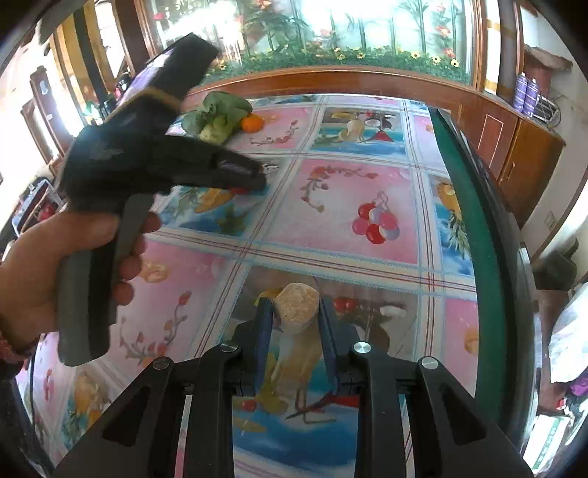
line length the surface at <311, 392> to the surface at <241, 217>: 156 mm
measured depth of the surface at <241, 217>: 204 mm
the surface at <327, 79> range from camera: 845 mm
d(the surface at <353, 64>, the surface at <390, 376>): 1166 mm
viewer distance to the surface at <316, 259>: 164 mm
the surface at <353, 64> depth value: 774 mm
